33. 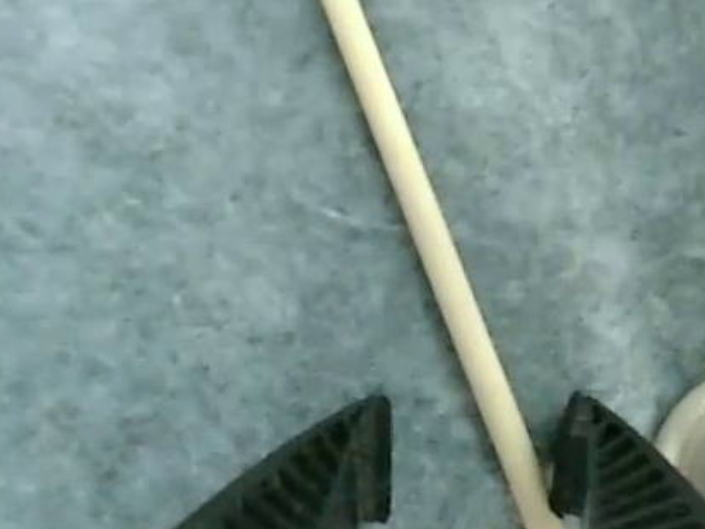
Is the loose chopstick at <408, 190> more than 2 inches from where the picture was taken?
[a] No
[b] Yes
[b] Yes
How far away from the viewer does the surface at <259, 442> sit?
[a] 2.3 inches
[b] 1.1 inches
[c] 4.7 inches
[c] 4.7 inches
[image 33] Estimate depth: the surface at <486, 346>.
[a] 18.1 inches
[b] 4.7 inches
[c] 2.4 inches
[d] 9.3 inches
[b] 4.7 inches
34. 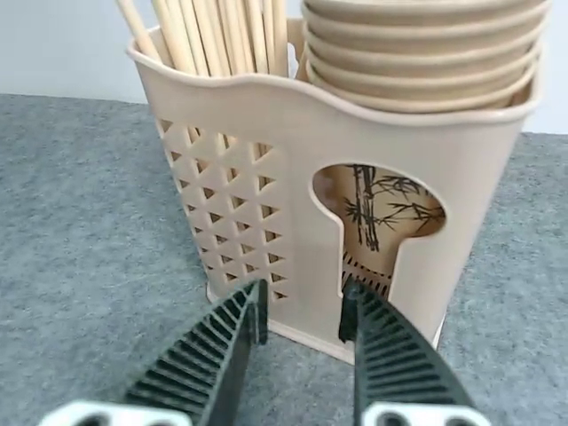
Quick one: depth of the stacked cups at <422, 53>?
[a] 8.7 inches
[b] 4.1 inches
[b] 4.1 inches
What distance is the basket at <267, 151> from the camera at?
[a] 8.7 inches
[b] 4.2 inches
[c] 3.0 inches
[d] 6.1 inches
[d] 6.1 inches
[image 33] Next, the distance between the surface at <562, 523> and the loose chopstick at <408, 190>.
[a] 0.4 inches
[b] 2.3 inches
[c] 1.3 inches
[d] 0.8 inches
[b] 2.3 inches
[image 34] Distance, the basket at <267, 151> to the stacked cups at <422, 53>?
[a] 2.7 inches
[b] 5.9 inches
[a] 2.7 inches
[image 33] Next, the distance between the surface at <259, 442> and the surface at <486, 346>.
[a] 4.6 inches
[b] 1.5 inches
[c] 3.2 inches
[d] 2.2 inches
[b] 1.5 inches
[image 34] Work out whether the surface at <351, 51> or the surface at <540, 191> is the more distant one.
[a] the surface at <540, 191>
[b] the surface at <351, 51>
[a] the surface at <540, 191>
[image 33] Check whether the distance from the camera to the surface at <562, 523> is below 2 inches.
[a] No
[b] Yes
[a] No
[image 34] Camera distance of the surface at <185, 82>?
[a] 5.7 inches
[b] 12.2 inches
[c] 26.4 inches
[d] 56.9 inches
[a] 5.7 inches
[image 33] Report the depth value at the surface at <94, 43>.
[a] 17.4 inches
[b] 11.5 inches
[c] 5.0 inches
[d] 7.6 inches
[c] 5.0 inches
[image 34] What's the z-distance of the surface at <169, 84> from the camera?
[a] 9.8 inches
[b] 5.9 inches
[b] 5.9 inches
